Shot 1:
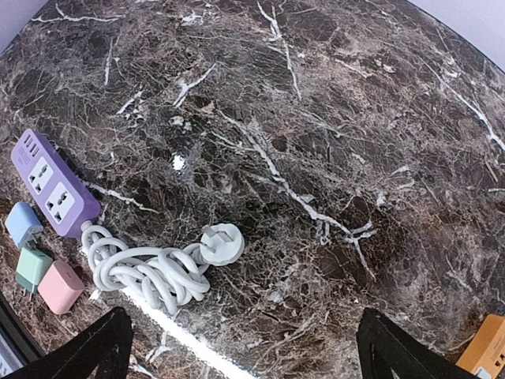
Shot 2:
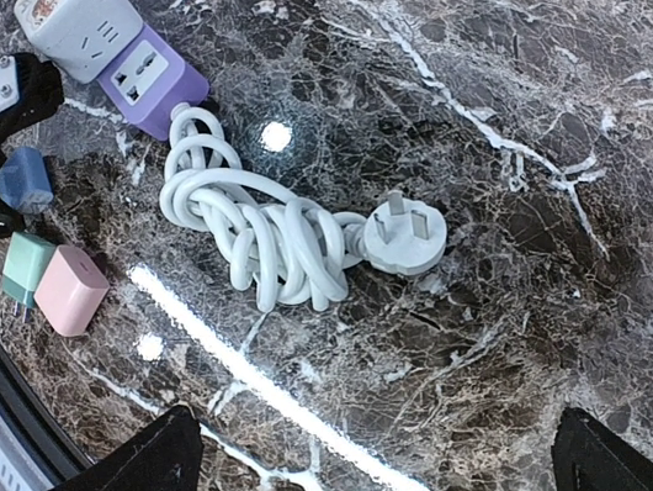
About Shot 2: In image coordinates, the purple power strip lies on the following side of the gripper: left.
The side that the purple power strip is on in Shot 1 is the left.
